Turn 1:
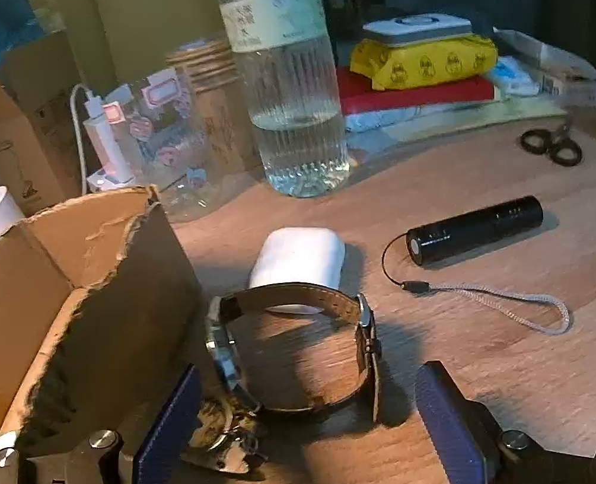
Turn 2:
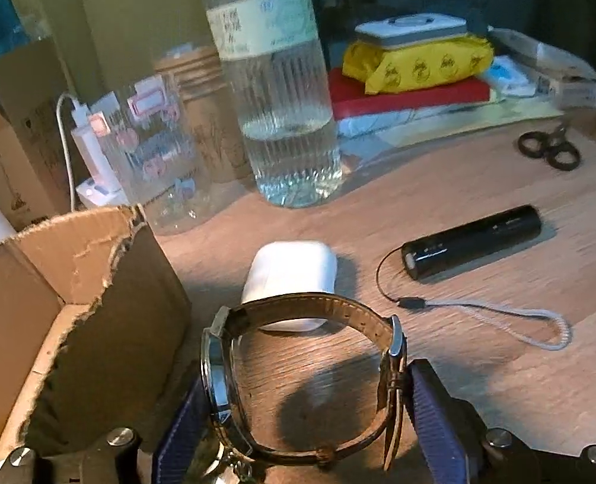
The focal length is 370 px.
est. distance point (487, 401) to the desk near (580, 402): 0.046 m
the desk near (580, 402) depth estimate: 0.111 m
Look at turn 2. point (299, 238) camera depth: 0.225 m
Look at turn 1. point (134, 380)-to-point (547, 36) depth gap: 0.399 m
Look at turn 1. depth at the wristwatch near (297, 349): 0.163 m
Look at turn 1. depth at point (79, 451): 0.063 m
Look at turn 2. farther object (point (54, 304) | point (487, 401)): point (54, 304)
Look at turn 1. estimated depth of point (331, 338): 0.164 m
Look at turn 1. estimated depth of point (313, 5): 0.177 m
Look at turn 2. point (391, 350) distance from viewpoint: 0.110 m
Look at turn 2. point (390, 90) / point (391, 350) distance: 0.247 m
